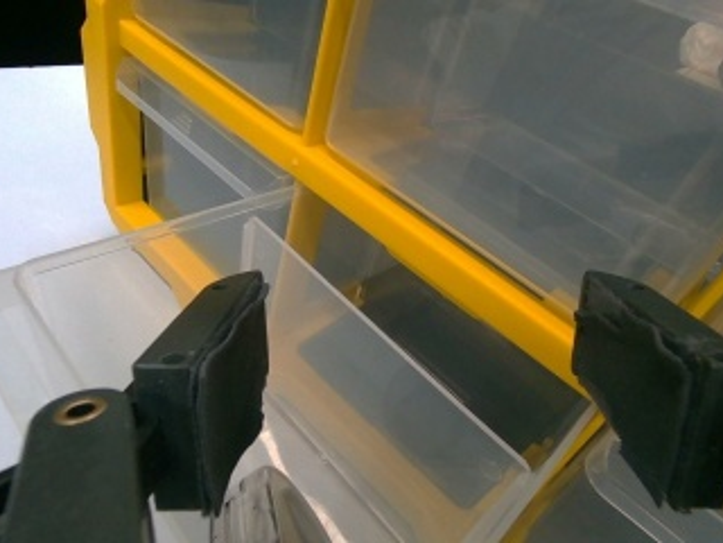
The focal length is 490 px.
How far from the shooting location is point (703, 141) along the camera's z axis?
0.093 meters

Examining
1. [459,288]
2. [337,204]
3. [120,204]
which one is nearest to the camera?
[459,288]

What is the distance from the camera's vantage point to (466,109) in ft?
0.417

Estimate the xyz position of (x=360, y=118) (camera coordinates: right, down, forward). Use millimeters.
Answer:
(0, -47, 152)

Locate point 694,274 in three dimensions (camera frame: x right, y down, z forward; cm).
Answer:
(7.2, 0.1, 10.3)

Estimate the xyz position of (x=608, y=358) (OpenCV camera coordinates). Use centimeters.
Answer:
(4.4, 1.5, 8.5)

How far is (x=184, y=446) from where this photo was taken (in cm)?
6.8

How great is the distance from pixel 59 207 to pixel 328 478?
0.232 meters

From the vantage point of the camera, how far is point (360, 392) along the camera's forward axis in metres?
0.155

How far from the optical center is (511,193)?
12.6cm

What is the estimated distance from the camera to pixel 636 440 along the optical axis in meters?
0.078

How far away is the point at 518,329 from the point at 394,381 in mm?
38

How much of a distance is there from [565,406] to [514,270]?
0.041 metres

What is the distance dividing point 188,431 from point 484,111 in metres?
0.100

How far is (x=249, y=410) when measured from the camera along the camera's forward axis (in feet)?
0.279

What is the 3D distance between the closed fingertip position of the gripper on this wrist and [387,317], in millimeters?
62

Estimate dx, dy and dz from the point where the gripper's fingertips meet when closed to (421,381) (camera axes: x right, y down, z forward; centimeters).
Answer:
(0.3, 2.3, 1.9)

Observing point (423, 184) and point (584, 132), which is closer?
point (584, 132)

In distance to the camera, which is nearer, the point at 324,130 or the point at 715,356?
the point at 715,356

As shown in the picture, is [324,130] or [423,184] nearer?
[423,184]

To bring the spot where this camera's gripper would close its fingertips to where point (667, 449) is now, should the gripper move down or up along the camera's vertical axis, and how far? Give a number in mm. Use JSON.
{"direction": "down", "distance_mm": 20}

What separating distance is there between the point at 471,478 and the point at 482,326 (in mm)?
43

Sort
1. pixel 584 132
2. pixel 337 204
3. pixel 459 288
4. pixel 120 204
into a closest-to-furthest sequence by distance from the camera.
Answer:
pixel 584 132
pixel 459 288
pixel 337 204
pixel 120 204

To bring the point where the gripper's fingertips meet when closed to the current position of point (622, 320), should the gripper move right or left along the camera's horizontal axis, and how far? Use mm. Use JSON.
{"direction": "right", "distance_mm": 31}

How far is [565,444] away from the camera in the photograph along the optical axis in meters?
0.117

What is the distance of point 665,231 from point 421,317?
0.079 m

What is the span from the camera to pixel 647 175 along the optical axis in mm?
103
